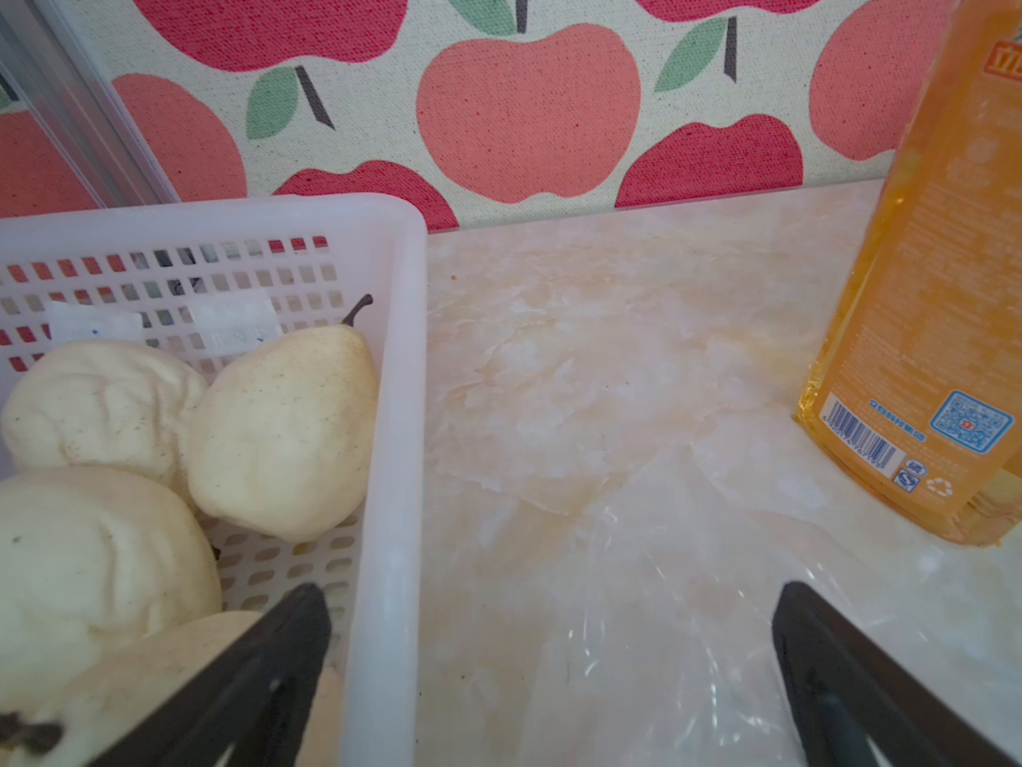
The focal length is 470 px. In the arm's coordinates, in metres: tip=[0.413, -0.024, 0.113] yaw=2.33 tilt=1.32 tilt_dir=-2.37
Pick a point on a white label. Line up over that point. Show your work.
White label: at (74, 320)
Spot straight below the gripper: (577, 733)
Gap right in the picture ≈ -0.208 m
Gap up in the picture ≈ 0.120 m
Picture right, in the arm's axes = (cos(yaw), sin(yaw)) = (cos(2.33), sin(2.33)) = (-0.688, 0.725)
Picture up, in the arm's axes = (-sin(yaw), cos(yaw)) = (-0.725, -0.688)
Move = gap right · picture right + gap up · picture up = -0.208 · (-0.688, 0.725) + 0.120 · (-0.725, -0.688) = (0.056, -0.233) m
Goal = tip + move = (0.413, -0.024) + (0.056, -0.233) = (0.469, -0.257) m
Length of the move = √(0.056² + (-0.233)²) = 0.240 m
Lined up already (within 0.02 m)? 0.240 ≥ 0.02, so no
